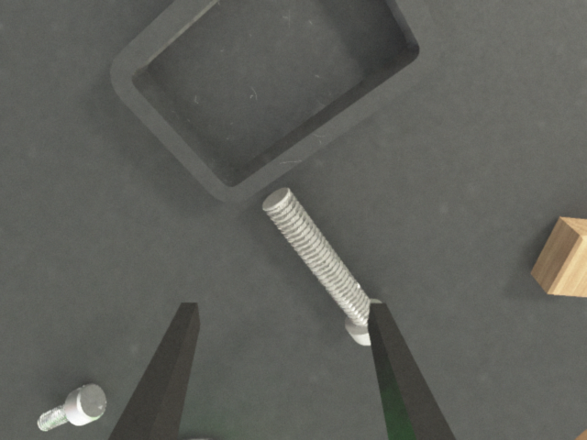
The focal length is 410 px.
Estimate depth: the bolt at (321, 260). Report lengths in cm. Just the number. 19.8
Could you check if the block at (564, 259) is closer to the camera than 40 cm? yes
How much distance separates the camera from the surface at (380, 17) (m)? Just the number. 0.158
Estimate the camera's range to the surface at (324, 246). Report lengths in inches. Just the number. 7.7
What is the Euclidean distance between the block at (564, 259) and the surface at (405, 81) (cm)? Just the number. 12.6
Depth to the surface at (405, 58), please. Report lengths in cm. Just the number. 15.5
